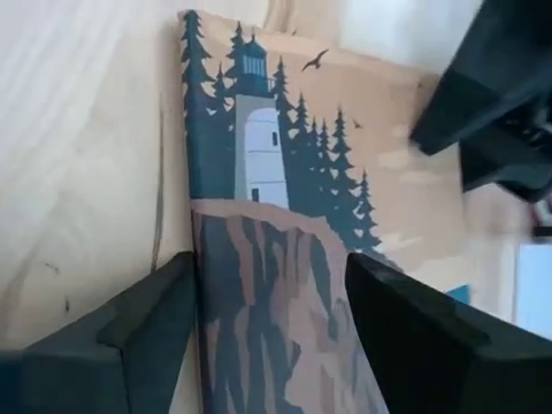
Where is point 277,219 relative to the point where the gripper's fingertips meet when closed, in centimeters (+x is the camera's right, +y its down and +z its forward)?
(0.0, -1.5, 0.6)

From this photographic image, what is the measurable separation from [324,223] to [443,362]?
0.216 feet

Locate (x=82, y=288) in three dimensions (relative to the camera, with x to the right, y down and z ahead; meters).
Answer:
(-0.046, 0.019, 0.085)

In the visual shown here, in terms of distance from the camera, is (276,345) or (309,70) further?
(309,70)

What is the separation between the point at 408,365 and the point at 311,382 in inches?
1.91

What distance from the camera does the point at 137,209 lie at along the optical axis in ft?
0.314

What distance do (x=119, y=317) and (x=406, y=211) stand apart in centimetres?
13.2

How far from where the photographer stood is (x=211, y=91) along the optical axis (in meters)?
0.105

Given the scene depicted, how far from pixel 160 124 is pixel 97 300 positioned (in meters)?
0.049

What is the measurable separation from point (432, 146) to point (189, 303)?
5.11 inches

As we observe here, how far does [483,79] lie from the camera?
0.161 meters

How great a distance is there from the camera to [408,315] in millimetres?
77

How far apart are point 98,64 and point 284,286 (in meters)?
0.080

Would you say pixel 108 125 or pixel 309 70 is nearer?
pixel 108 125

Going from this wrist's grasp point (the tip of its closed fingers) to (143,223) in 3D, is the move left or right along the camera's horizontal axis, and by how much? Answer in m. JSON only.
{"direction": "left", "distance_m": 0.036}

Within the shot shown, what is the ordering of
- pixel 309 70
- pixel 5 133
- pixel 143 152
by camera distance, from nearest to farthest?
pixel 5 133, pixel 143 152, pixel 309 70

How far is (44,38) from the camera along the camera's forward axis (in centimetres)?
8.0

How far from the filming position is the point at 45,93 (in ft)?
0.262

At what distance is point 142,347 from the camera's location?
2.36 inches

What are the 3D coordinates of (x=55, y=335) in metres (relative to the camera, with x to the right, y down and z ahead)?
(-0.035, 0.020, 0.056)

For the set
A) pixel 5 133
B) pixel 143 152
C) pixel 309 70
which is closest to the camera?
pixel 5 133

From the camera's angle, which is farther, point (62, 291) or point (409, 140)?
point (409, 140)

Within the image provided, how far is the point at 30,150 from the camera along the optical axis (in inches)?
3.04

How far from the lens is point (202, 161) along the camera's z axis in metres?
0.102

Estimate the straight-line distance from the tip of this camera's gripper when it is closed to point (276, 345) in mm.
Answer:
23

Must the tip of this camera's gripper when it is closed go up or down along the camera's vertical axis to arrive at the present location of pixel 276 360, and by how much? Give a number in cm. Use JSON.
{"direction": "down", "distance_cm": 2.7}

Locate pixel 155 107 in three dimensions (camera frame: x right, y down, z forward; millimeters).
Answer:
(-33, -28, 100)
